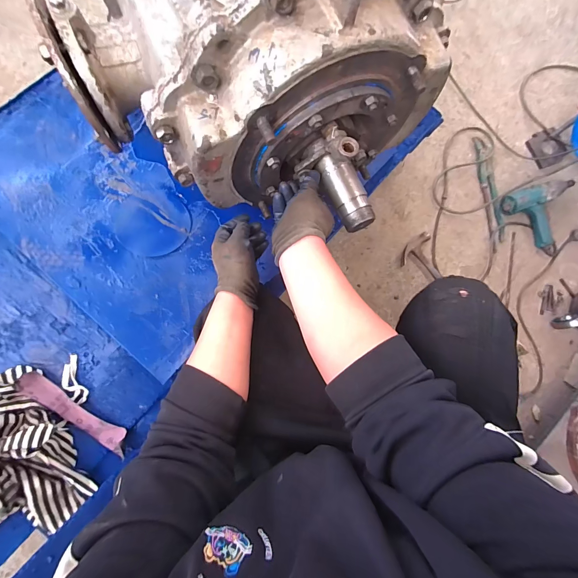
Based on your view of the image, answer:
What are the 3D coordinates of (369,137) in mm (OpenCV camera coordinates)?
(141, -267, 550)

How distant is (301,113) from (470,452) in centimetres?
42.7

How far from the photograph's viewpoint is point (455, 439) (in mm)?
255

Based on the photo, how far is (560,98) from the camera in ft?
3.845

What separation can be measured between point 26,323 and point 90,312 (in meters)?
0.140

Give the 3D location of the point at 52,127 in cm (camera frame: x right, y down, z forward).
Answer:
(-56.5, -38.6, 74.0)

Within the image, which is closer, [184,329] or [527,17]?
[184,329]

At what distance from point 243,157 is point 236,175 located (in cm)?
3.9

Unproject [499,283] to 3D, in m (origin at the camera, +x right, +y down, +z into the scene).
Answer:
(0.690, -0.019, 1.019)

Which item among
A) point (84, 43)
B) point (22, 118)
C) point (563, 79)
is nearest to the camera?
point (84, 43)

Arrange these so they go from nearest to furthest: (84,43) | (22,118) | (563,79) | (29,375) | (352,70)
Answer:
(352,70) < (84,43) < (29,375) < (22,118) < (563,79)

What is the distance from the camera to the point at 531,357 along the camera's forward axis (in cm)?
96.7

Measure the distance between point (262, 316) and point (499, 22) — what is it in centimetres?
149.7

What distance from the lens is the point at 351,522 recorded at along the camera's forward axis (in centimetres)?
25.2

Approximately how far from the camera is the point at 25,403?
0.593 metres

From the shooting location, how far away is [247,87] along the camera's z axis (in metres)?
0.387

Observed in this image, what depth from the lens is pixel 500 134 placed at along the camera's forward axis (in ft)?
3.687

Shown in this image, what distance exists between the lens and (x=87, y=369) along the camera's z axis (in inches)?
25.40

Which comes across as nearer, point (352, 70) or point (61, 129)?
point (352, 70)

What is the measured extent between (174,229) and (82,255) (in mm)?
198

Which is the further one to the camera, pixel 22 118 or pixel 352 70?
pixel 22 118

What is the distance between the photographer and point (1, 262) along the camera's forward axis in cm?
66.5

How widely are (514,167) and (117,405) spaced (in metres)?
1.421
